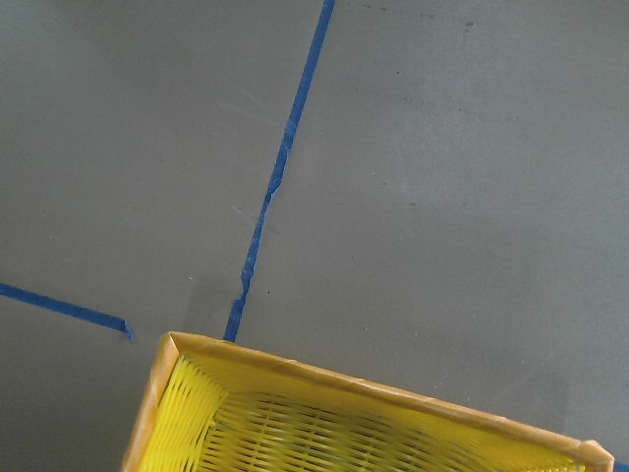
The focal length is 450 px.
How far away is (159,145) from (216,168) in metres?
0.059

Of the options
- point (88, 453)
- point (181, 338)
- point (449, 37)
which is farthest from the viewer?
point (449, 37)

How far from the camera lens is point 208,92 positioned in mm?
411

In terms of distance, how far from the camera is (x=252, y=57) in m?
0.413

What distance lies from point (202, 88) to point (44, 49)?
16.8cm

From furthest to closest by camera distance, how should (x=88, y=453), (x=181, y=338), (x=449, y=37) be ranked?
(x=449, y=37) → (x=88, y=453) → (x=181, y=338)

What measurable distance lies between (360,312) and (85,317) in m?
0.232

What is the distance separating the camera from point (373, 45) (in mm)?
402

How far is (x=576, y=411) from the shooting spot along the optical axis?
332 millimetres

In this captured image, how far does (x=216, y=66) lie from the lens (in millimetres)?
415

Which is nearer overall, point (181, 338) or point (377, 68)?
point (181, 338)

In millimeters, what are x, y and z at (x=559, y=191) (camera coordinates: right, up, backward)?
(195, 35, -363)

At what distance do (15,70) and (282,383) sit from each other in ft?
1.293

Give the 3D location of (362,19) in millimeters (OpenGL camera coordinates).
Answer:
(42, 193, -408)

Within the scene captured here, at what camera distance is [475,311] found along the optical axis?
353 millimetres

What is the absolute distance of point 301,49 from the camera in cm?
40.9

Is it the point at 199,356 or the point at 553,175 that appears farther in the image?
the point at 553,175

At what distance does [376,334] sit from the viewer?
357 mm

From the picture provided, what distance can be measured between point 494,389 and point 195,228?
0.271 metres

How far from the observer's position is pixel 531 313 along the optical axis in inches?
13.71

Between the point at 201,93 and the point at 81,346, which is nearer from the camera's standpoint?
the point at 81,346

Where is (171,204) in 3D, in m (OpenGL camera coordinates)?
(-0.125, 0.026, -0.395)

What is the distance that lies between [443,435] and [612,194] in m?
0.229
